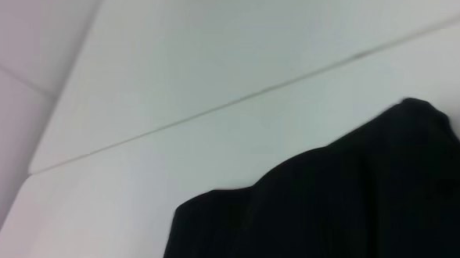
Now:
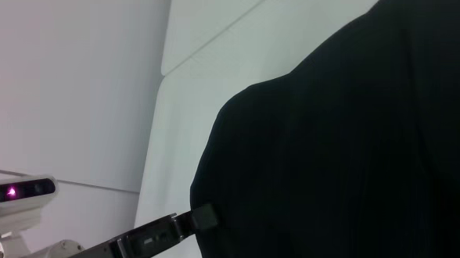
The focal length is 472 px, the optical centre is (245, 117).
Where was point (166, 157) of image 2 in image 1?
[11, 256]
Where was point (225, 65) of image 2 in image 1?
[93, 181]
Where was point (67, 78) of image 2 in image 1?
out of view
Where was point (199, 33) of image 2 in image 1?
[77, 143]
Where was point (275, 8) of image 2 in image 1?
[148, 147]
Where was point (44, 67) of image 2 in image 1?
out of view
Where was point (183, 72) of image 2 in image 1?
[52, 175]
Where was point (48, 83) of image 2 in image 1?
out of view
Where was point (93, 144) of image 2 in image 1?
out of view
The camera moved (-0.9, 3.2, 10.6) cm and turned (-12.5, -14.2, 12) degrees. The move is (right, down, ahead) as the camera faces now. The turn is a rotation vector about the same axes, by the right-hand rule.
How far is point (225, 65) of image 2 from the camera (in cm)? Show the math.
Same point in image 1: (93, 181)
Lens distortion: small
With the camera's turn undone = (93, 181) rotated by (12.5, 14.2, -12) degrees = (220, 94)
Shift in y = 94 - 65 = 29 px
Pixels from centre = 94 - 117 = -23 px
Depth = (focal length * move down - pixels from centre * move ahead) / shift = (472 * 3.2 - (-23) * 10.6) / 29 = (1510.4 - (-243.8)) / 29 = 1754.2 / 29 = 60.5 cm
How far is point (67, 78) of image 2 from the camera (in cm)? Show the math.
Same point in image 1: out of view, so can't triangulate
Depth by eye ~ 82.8 cm
